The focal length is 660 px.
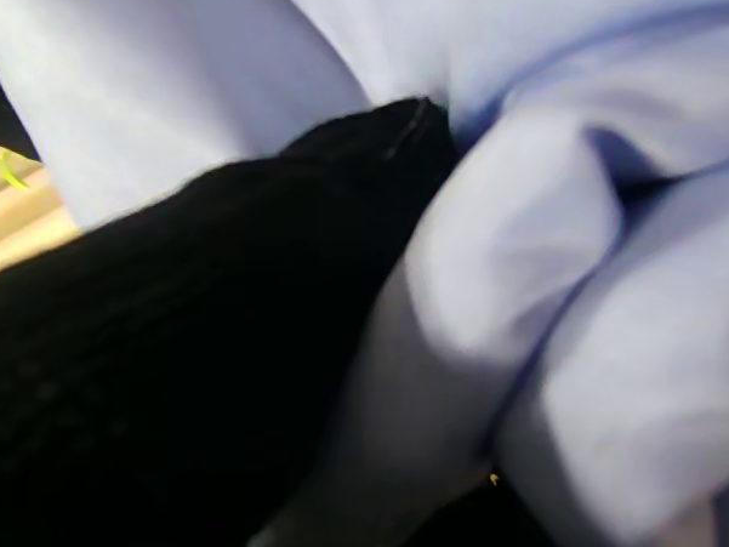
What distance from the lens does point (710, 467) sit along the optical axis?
65 mm

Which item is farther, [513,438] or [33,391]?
[513,438]

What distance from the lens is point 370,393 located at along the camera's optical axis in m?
0.070

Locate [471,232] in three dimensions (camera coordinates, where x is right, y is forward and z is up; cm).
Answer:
(1.1, 6.6, 0.4)

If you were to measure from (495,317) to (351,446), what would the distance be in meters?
0.021

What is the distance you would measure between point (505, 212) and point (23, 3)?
0.097 meters

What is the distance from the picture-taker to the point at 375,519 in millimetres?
74

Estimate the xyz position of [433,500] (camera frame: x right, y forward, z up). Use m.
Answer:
(0.008, 0.074, -0.026)

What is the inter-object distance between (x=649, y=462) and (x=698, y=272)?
1.9 centimetres

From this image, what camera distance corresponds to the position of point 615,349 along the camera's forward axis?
6.5 cm

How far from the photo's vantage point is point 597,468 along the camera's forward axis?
0.217 feet

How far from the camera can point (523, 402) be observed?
7.0 centimetres

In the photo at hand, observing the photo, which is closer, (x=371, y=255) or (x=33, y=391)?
(x=33, y=391)

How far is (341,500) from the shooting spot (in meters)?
0.073

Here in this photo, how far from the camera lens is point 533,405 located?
0.227 ft

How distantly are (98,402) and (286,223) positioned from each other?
0.025 meters

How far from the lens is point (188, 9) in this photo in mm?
116

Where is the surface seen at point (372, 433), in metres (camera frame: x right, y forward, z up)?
(0.001, 0.071, -0.017)
